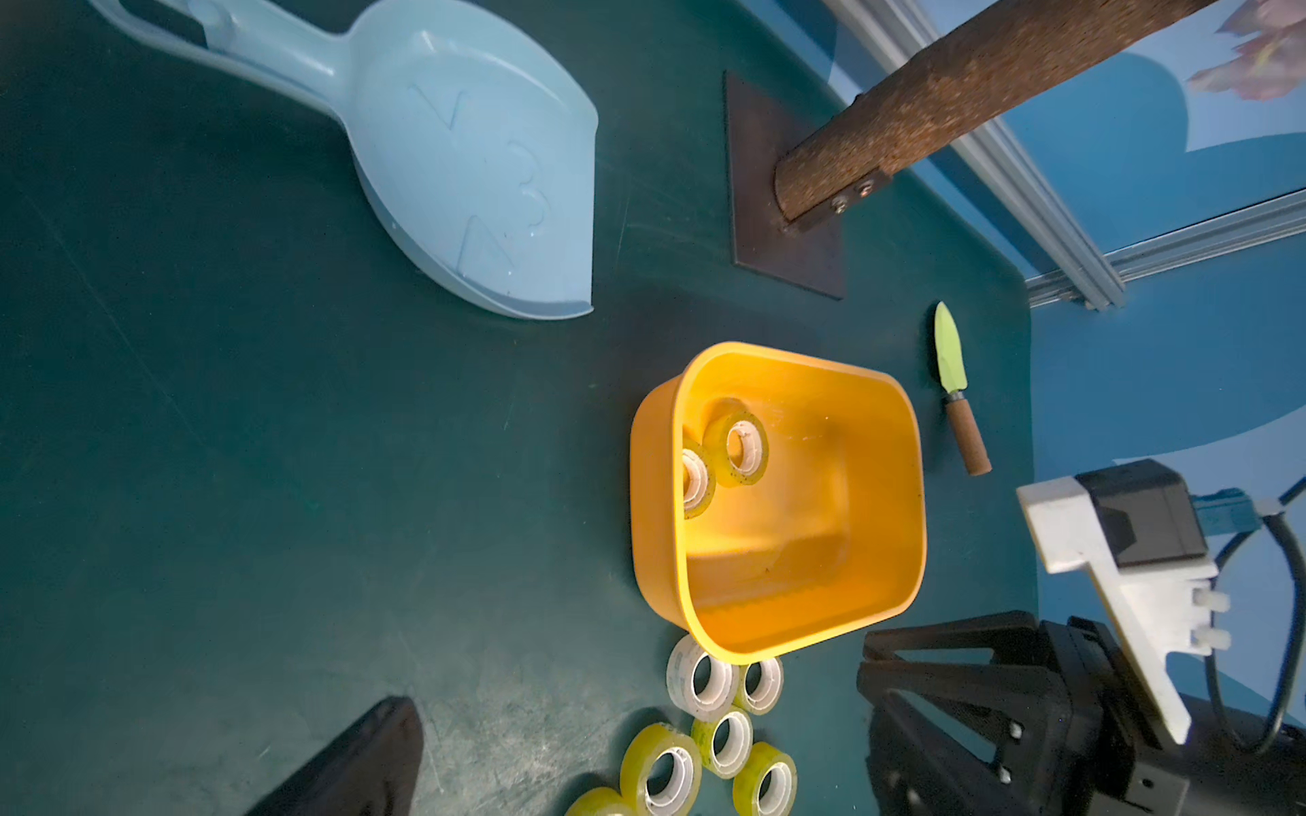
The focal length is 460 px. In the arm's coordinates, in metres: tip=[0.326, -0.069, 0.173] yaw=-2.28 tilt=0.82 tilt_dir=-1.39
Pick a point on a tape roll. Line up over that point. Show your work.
Tape roll: at (660, 743)
Where the gripper would land: (466, 582)
Offset right in the image ~ 0.109 m
Offset up in the image ~ -0.093 m
Image right, in the arm's axes = (cos(yaw), sin(yaw)) = (cos(-2.28), sin(-2.28)) = (-0.651, -0.759)
Image up, in the arm's axes = (-sin(yaw), cos(yaw)) = (0.759, -0.651)
Move = offset right * image right + offset up * image up = 0.109 * (-0.651, -0.759) + (-0.093) * (0.759, -0.651) = (-0.142, -0.022) m
Target = tip + move = (0.326, -0.069) + (-0.142, -0.022) = (0.184, -0.091) m
Distance to move = sqrt((-0.142)**2 + (-0.022)**2) = 0.144 m
Lined up before the move (within 0.02 m)? 0.144 >= 0.02, so no
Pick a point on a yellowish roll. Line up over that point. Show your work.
Yellowish roll: at (737, 446)
Where the gripper would land: (466, 582)
Offset right in the image ~ 0.171 m
Offset up in the image ~ 0.072 m
Image right, in the arm's axes = (cos(yaw), sin(yaw)) = (cos(-2.28), sin(-2.28)) = (-0.651, -0.759)
Image up, in the arm's axes = (-sin(yaw), cos(yaw)) = (0.759, -0.651)
Move = offset right * image right + offset up * image up = 0.171 * (-0.651, -0.759) + 0.072 * (0.759, -0.651) = (-0.057, -0.177) m
Target = tip + move = (0.326, -0.069) + (-0.057, -0.177) = (0.269, -0.246) m
Distance to move = sqrt((-0.057)**2 + (-0.177)**2) = 0.186 m
Lined up before the move (within 0.02 m)? 0.186 >= 0.02, so no
